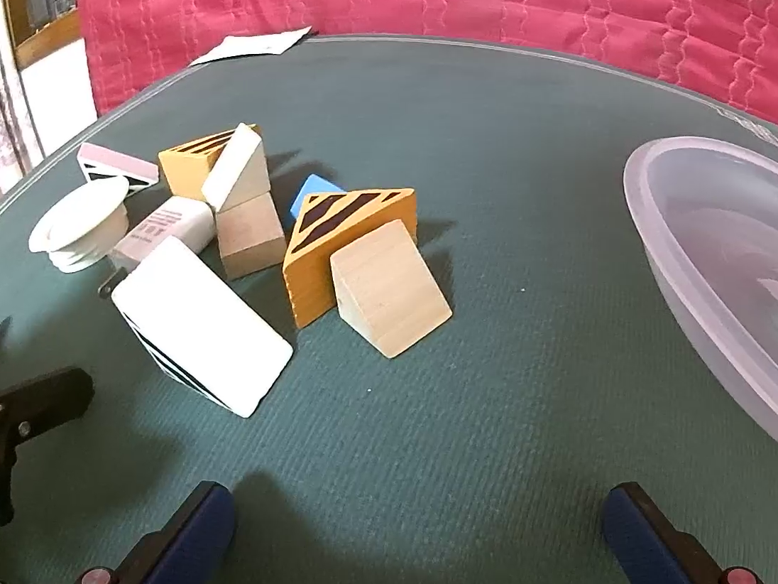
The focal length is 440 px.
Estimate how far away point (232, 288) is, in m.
0.163
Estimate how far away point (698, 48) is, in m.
0.343
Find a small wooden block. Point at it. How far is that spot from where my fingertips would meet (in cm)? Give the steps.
Where the fingertips would meet: at (420, 477), depth ≈ 12.9 cm
Small wooden block: at (390, 300), depth ≈ 14.1 cm
Ahead = object depth - fingertip depth = 14.1 - 12.9 = 1.2 cm
Right of the fingertips ≈ -1.0 cm
Down from the fingertips ≈ -5.4 cm
Total distance = √(ahead² + right² + down²) = √(1.2² + (-1.0)² + (-5.4)²) = 5.6 cm
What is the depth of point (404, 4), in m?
0.421
